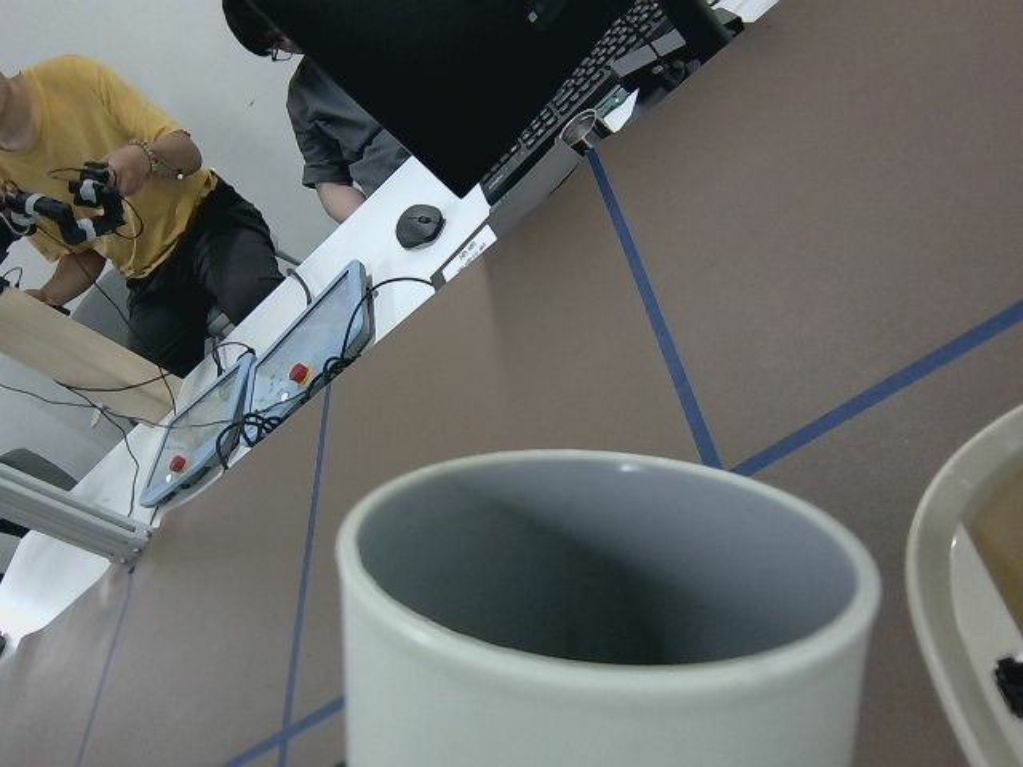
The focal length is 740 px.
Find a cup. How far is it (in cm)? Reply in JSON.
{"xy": [555, 608], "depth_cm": 15.0}
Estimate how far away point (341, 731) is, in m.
0.53
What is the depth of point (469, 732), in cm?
8.7
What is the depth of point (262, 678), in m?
0.64
